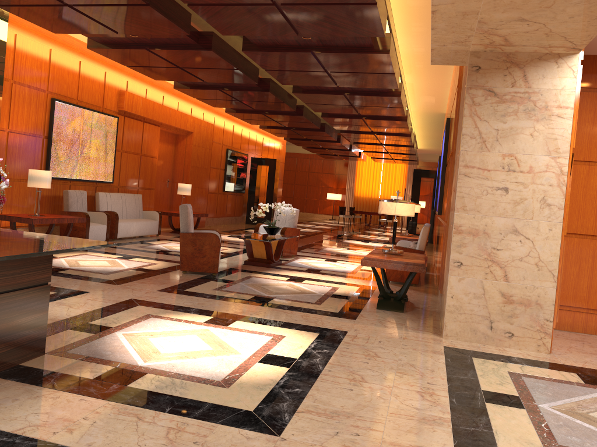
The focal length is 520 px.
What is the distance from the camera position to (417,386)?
11.6ft

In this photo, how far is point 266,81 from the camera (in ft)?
34.6

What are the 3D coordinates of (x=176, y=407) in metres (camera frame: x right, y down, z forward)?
(-0.68, 1.14, 2.86)

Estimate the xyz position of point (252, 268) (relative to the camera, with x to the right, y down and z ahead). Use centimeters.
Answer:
(-74, 105, 833)

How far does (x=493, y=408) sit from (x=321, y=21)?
4505 mm

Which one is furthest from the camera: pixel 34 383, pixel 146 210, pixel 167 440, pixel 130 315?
pixel 146 210

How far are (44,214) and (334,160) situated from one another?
22.6 meters

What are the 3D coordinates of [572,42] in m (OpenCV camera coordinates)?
(2.32, -1.36, 4.37)

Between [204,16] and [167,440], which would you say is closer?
[167,440]

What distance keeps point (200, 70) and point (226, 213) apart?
9.09 metres

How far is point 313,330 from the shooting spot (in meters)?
4.79

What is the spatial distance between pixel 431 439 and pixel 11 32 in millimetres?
8653

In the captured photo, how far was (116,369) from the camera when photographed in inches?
132

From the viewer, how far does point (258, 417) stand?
2831 mm

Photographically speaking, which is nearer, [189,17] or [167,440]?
[167,440]

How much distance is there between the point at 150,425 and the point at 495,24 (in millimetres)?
3768

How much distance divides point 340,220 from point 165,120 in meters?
18.4

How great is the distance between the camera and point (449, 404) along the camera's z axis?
10.7 ft

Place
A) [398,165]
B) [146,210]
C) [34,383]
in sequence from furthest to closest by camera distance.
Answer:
[398,165]
[146,210]
[34,383]

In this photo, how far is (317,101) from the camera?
11.1 meters

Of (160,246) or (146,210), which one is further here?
(146,210)

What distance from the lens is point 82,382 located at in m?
3.09

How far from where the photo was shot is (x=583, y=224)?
18.5ft
